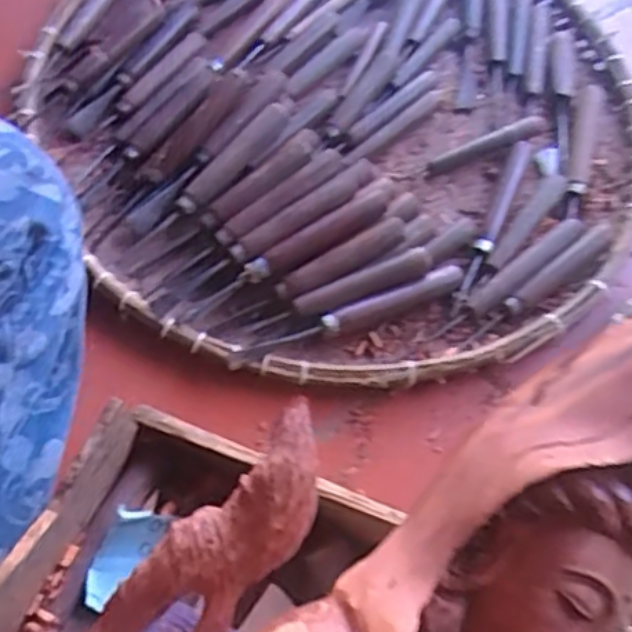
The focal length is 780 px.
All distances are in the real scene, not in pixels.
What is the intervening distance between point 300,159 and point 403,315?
0.475ft

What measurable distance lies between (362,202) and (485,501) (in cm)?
38.8

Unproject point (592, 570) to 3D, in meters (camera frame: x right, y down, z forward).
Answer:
(0.077, 0.070, 0.224)

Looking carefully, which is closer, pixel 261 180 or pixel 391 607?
pixel 391 607

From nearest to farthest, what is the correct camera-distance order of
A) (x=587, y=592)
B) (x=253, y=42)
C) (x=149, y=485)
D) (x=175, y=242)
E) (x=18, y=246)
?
(x=587, y=592) → (x=18, y=246) → (x=149, y=485) → (x=175, y=242) → (x=253, y=42)

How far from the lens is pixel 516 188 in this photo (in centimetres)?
63.4

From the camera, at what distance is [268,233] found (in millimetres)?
564

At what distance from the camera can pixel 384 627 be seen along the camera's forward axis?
225 millimetres

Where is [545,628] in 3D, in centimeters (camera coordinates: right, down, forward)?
(6.4, 8.6, 22.5)

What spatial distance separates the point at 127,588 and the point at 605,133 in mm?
572

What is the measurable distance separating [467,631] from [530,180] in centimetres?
47.4

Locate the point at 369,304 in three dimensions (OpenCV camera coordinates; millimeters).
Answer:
(39, -10, 571)

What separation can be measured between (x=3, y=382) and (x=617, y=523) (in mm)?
315

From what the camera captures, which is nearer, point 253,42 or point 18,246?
point 18,246

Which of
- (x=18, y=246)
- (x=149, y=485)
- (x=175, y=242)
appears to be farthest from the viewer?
(x=175, y=242)

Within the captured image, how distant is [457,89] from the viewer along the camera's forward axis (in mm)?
678

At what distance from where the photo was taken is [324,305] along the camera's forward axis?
1.853ft

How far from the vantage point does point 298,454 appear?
244 millimetres

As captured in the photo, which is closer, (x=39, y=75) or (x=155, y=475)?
(x=155, y=475)

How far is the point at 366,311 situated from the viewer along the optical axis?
0.57 meters

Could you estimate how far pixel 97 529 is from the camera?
45.4 centimetres

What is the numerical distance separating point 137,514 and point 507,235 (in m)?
0.34

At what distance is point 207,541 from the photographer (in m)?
0.25
